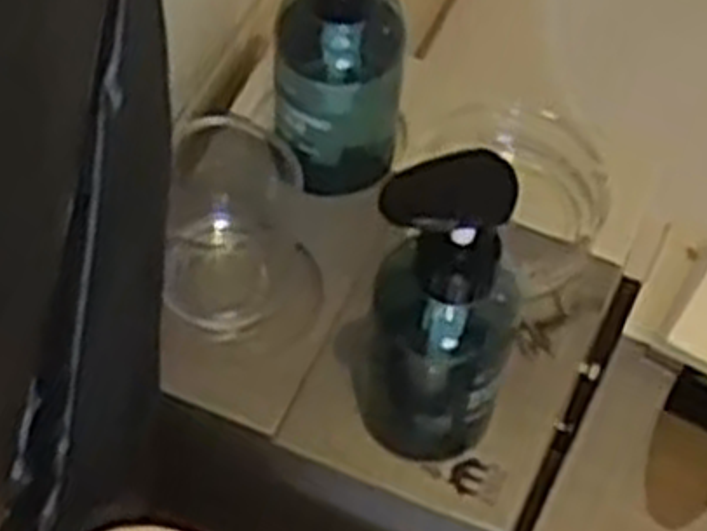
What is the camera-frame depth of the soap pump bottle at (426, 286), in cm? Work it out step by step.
Edges: (467, 150), (420, 463)
Actual span across the view ≈ 13.8 cm
Apparent span = √((467 − 420)² + (463 − 150)²) = 317 px
Focal length ≈ 1380 px
Distance = focal length × actual span / apparent span = 1380 × 13.8 / 317 = 60.1 cm
